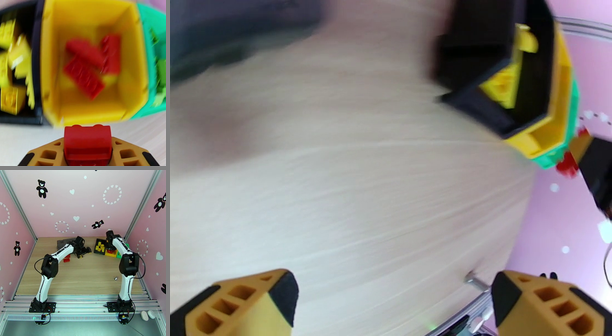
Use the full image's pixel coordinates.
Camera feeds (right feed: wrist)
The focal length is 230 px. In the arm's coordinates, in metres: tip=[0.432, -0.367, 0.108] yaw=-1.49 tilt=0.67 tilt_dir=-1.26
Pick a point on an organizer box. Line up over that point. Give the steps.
Organizer box: at (225, 27)
Going straight down, the gripper lands at: (315, 204)
Error right in the picture ≈ -0.057 m
Error up in the picture ≈ 0.128 m
Picture right, in the arm's axes = (cos(yaw), sin(yaw)) = (cos(-1.49), sin(-1.49)) = (0.081, -0.997)
Picture up, in the arm's axes = (-sin(yaw), cos(yaw)) = (0.997, 0.081)
Move = error right · picture right + error up · picture up = -0.057 · (0.081, -0.997) + 0.128 · (0.997, 0.081) = (0.123, 0.067) m
Goal = tip + move = (0.432, -0.367) + (0.123, 0.067) = (0.555, -0.300) m
Length of the move = √(0.123² + 0.067²) = 0.140 m
Lined up already (within 0.02 m)? 0.140 ≥ 0.02, so no
